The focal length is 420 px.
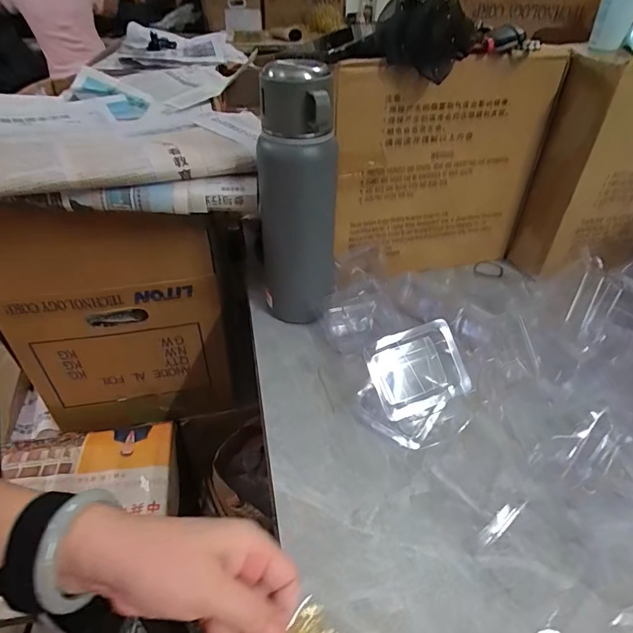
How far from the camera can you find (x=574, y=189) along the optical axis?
52.6cm

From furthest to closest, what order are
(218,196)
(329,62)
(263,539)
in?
(218,196)
(329,62)
(263,539)

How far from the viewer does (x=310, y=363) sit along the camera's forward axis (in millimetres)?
480

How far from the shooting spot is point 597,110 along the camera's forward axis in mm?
475

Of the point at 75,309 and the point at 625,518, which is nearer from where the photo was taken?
the point at 625,518

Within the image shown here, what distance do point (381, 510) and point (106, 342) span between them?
51.6cm

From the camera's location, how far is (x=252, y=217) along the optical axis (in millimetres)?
745

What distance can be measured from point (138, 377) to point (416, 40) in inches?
25.20

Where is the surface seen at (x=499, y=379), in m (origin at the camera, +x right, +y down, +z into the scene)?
(0.191, 0.066, 0.443)

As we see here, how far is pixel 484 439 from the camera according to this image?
15.42 inches

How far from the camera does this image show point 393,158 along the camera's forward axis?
508 millimetres

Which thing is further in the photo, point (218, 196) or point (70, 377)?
point (70, 377)

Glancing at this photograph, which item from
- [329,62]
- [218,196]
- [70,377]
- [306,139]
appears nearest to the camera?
[306,139]

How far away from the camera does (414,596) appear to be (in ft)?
0.986

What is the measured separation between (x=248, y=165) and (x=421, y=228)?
0.819 feet

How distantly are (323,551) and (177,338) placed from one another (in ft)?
1.531

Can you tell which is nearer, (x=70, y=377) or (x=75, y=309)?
(x=75, y=309)

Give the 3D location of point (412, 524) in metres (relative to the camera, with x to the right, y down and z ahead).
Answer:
(0.077, 0.168, 0.341)

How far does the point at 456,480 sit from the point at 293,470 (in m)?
0.142

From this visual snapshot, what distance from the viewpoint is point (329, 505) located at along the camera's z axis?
0.350m

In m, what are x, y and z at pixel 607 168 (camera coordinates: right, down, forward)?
(0.353, -0.179, 0.514)

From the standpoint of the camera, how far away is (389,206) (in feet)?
1.819

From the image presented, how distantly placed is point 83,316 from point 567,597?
65.3 cm
